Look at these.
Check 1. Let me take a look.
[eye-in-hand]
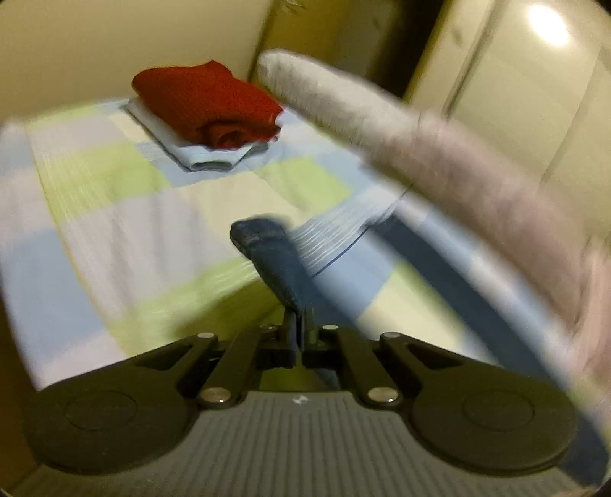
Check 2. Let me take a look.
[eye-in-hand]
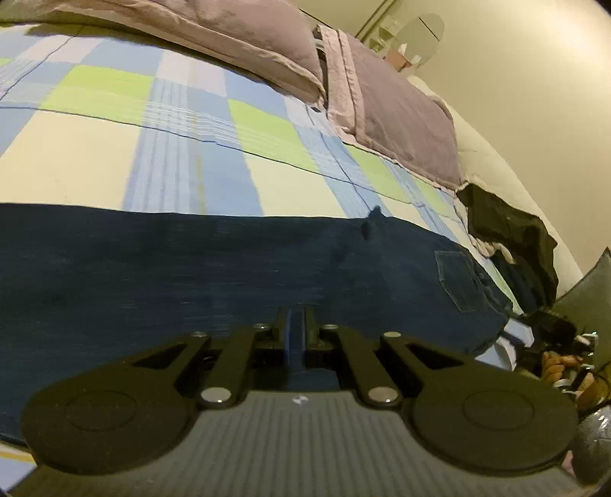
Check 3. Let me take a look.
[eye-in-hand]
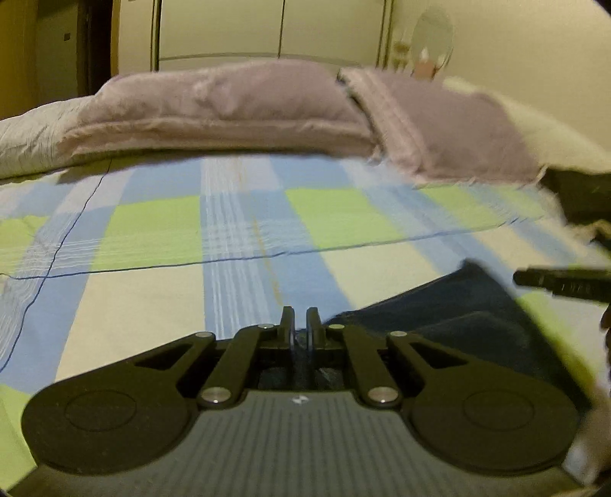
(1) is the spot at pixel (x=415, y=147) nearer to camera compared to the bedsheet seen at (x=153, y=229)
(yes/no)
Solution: no
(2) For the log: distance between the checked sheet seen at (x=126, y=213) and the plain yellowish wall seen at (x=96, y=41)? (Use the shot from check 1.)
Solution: 54.1in
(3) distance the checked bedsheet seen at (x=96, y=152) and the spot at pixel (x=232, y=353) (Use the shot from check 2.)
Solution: 10.0in
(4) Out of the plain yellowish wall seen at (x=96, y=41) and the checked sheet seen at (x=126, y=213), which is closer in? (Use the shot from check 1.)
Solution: the checked sheet
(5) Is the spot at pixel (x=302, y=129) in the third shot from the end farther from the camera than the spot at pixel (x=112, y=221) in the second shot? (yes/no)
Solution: yes
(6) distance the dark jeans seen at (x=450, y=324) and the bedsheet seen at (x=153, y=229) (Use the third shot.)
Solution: 14.5in
